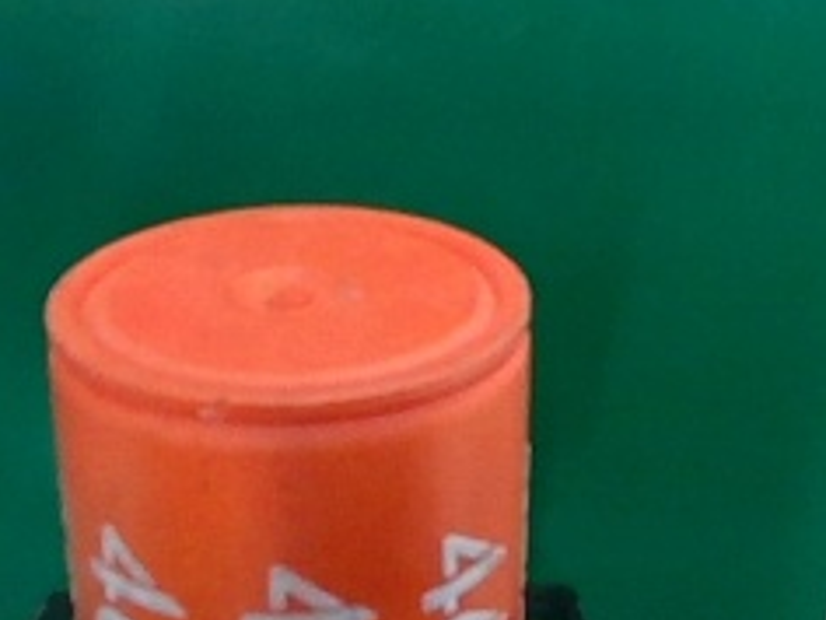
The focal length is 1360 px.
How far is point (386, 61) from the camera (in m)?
0.176
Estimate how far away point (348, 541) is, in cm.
11.0
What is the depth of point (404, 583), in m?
0.113
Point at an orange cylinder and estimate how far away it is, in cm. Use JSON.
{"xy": [288, 481], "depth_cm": 10.8}
